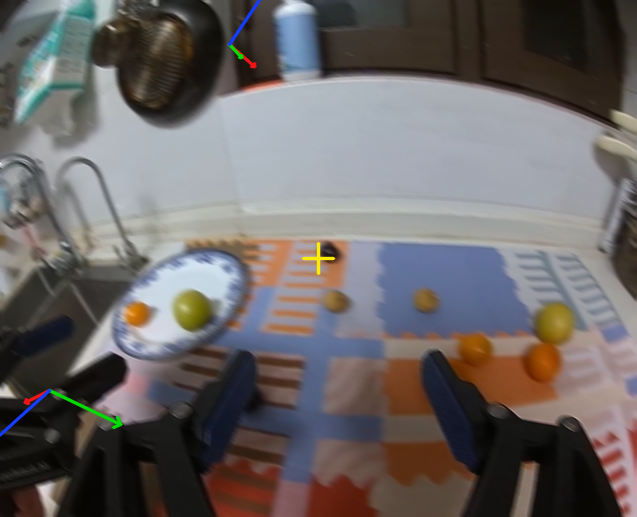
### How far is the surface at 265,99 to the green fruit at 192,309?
approx. 12 in

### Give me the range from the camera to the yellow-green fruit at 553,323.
approx. 8 in

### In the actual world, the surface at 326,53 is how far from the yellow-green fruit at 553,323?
approx. 19 in

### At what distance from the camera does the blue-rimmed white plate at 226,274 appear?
approx. 15 in

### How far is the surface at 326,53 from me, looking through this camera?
approx. 14 in

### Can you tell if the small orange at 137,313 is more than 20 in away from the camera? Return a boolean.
false

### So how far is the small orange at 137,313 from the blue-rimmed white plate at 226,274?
approx. 6 in

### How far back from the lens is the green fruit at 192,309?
approx. 11 in

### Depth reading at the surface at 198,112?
approx. 15 in

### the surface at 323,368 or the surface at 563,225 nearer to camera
the surface at 323,368

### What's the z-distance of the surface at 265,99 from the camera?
approx. 14 in

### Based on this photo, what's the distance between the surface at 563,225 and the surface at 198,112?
approx. 25 in

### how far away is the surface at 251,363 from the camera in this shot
approx. 4 in

